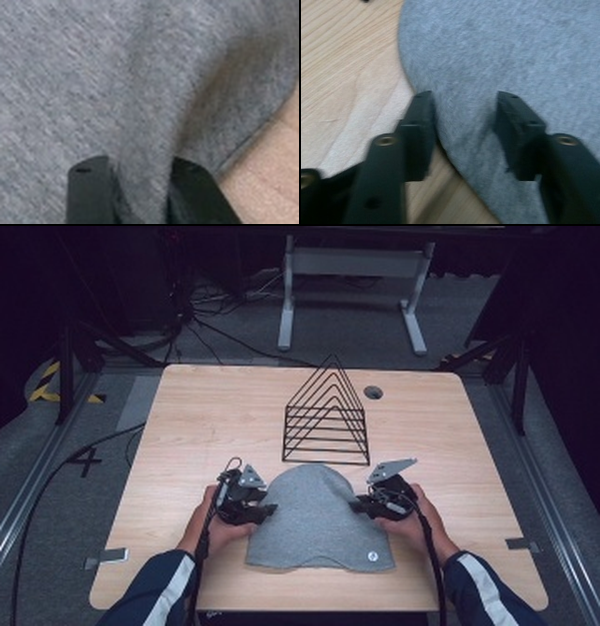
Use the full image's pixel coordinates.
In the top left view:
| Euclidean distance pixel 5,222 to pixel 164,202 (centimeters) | 3.1 |
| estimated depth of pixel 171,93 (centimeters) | 9.3 |
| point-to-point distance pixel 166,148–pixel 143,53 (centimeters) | 2.2 |
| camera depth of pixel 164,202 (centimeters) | 8.5 |
